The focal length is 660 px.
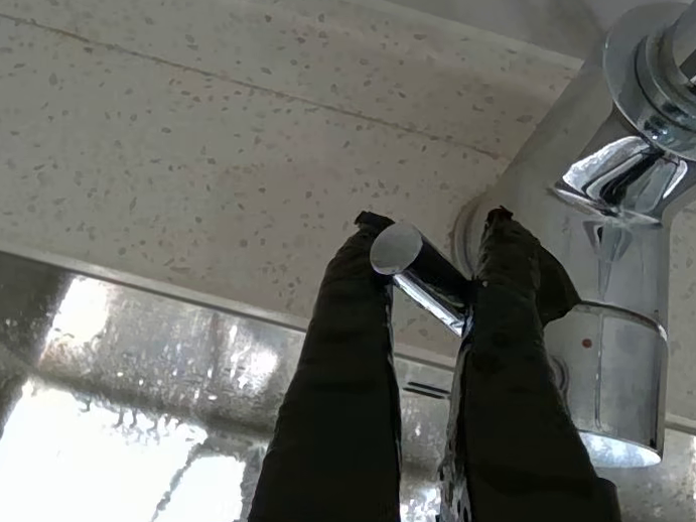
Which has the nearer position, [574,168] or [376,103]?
[574,168]

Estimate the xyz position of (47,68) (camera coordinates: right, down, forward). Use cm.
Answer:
(-11.4, -7.3, 25.6)

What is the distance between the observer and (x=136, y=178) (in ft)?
0.814

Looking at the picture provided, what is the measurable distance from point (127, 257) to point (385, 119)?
116mm

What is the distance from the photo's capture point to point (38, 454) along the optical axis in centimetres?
38.9

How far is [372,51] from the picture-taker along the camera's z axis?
0.933ft

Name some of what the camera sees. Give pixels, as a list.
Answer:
- chrome faucet handle [422,275]

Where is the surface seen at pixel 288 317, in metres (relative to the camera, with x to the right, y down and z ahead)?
(-0.021, 0.021, 0.239)

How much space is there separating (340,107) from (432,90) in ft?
0.134

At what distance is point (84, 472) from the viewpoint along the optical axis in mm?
393

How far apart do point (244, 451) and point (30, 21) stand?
268 millimetres

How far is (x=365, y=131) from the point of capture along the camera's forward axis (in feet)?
0.891

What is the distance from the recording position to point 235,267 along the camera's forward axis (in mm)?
242

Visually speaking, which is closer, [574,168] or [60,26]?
[574,168]

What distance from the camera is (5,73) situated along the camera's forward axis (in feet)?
0.833

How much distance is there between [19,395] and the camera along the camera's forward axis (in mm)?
383

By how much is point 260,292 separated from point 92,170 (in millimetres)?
78
